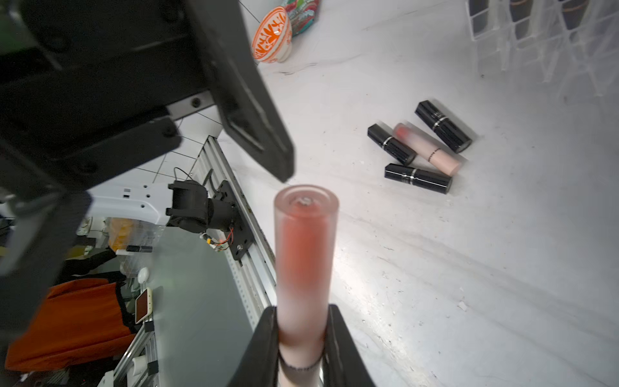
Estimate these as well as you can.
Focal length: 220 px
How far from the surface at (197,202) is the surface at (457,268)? 41.8 cm.
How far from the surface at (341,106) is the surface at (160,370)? 78.1 cm.
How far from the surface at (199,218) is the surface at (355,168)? 30.6 cm.
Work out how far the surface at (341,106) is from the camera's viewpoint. 38.7 cm.
